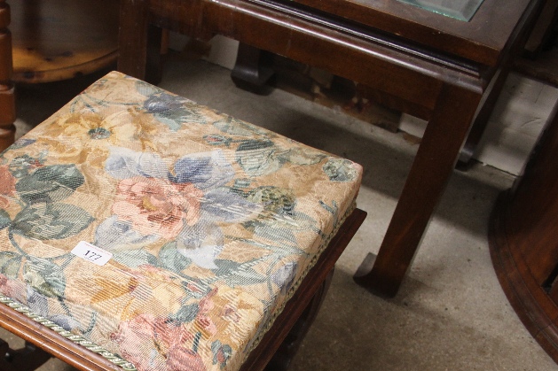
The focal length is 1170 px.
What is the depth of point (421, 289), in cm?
175.3
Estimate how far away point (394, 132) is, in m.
2.073
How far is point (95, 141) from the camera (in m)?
1.348
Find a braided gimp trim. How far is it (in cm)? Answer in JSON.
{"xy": [64, 333], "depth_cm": 121.2}
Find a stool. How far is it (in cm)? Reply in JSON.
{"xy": [142, 270], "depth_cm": 120.2}
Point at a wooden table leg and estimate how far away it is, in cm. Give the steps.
Location: (421, 189)
Edge pixels: (375, 293), (467, 86)
Size in pixels = √((467 − 375)² + (293 − 86)²) = 227 px
True size ≈ 30.1 cm
Depth = focal length × true size / size in pixels = 1170 × 30.1 / 227 = 155.1 cm
